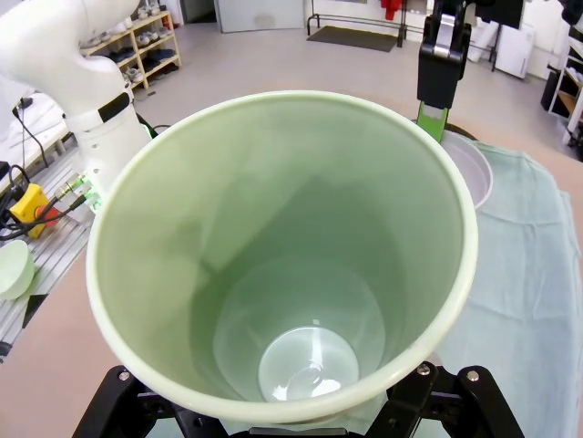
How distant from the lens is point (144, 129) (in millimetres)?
513

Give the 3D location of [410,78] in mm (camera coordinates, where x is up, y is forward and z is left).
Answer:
(1223, 2427, -943)

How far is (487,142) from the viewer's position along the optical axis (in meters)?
0.36

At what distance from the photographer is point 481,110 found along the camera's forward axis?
2079mm

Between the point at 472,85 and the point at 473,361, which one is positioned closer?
the point at 473,361

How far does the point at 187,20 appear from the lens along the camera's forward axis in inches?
164.06

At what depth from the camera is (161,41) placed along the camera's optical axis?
248.6 cm

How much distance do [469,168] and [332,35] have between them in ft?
11.68

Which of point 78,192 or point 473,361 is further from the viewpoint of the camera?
point 78,192

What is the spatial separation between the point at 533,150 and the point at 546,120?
2.49 metres

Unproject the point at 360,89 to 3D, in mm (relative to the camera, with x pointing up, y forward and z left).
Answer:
(1015, 2283, -478)

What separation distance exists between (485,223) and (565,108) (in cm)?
293.0

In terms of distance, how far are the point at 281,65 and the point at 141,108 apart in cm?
124.4

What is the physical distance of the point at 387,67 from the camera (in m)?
2.58

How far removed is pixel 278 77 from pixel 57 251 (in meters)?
2.40

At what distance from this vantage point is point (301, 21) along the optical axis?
3.38 metres

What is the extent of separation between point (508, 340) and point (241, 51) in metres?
3.42

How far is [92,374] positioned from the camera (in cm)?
20.9

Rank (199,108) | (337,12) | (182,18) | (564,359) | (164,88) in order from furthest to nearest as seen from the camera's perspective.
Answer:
(182,18) → (337,12) → (164,88) → (199,108) → (564,359)

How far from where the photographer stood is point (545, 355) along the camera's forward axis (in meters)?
0.18

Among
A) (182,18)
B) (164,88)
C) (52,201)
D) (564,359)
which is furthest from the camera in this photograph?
(182,18)

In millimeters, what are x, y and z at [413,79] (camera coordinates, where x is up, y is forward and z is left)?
(1200, 2410, -959)

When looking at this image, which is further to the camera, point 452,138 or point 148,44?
point 148,44
